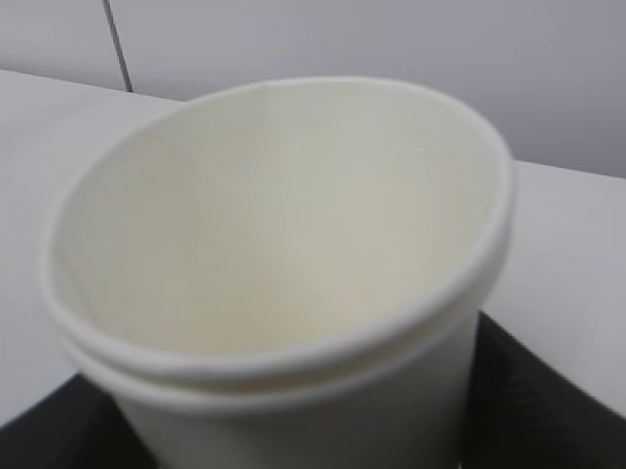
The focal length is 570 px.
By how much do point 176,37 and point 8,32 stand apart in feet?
0.641

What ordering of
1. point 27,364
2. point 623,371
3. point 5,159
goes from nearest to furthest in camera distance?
point 623,371
point 27,364
point 5,159

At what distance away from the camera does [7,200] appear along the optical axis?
28.7 centimetres

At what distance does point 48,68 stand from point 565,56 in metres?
0.404

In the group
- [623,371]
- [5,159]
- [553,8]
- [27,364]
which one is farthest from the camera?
[5,159]

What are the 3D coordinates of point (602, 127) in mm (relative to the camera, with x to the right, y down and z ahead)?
(135, -50, 268)

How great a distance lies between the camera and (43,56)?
18.63 inches

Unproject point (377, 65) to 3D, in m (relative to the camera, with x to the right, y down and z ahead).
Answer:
(0.036, -0.093, 0.314)

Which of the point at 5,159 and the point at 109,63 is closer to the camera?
the point at 5,159

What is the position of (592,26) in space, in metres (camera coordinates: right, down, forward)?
(0.121, -0.090, 0.247)

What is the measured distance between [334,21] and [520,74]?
10.3 cm

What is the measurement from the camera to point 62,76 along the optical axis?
1.555ft

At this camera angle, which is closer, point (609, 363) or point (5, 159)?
point (609, 363)

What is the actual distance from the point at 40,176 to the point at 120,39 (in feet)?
0.507

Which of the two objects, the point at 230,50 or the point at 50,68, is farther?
the point at 50,68

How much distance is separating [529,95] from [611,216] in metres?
0.090

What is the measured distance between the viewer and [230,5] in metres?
0.344

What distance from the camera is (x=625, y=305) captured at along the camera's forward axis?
0.175 meters

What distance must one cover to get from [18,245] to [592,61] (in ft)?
0.868

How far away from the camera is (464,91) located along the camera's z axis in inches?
11.60

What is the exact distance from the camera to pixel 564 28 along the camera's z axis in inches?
9.99

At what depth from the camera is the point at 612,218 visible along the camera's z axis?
21.1 cm

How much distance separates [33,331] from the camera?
0.661 ft
